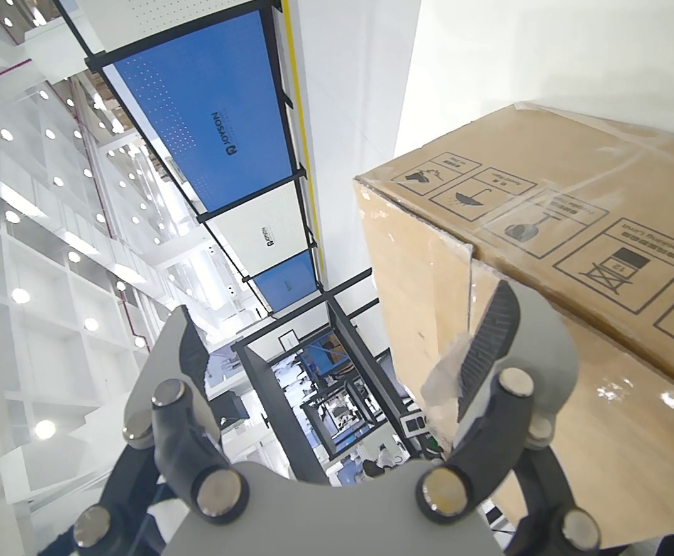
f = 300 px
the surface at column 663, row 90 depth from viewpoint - 149 millimetres
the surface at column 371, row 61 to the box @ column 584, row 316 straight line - 1652 millimetres
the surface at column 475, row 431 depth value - 66 millimetres
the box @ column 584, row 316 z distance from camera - 112 millimetres
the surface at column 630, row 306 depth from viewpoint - 105 millimetres
